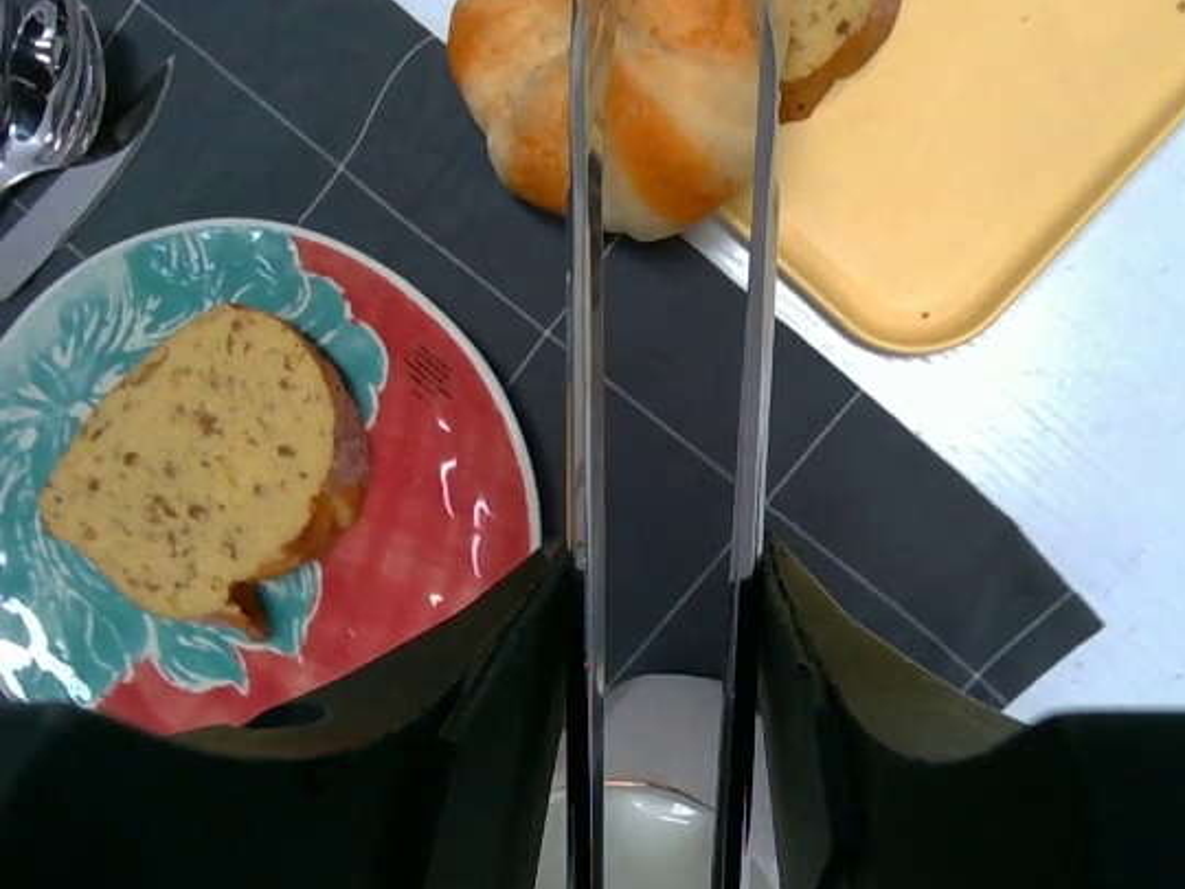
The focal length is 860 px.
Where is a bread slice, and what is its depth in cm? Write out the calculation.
Location: (216, 473)
Endpoints: (114, 390), (326, 550)
Apparent size = sqrt((326 - 114)^2 + (550 - 390)^2) = 266 px
Physical size ≈ 8.6 cm
Depth = focal length * physical size / apparent size = 860 * 8.6 / 266 = 27.8 cm
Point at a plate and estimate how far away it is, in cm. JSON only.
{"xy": [450, 516], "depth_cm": 29.8}
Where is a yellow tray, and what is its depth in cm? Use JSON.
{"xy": [1056, 47], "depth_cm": 27.9}
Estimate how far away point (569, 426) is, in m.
0.303
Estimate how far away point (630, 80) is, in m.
0.229
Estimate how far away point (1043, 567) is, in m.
0.289
